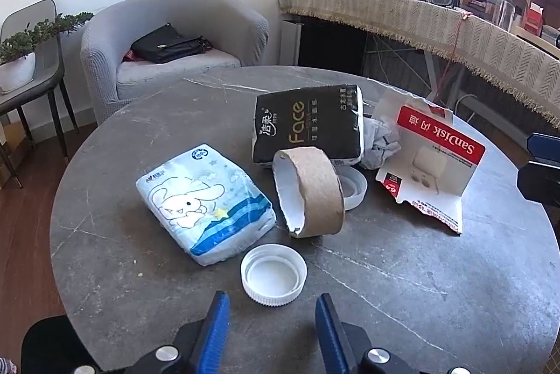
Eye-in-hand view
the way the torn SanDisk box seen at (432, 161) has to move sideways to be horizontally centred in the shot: left.
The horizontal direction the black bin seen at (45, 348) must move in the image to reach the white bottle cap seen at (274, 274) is right.
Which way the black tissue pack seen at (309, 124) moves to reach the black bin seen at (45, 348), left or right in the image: left.
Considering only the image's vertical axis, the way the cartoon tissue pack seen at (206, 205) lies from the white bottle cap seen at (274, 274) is up.
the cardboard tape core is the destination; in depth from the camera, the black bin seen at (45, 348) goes closer
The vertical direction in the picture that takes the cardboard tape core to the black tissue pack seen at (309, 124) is up.
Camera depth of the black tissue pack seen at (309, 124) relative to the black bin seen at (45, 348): closer.
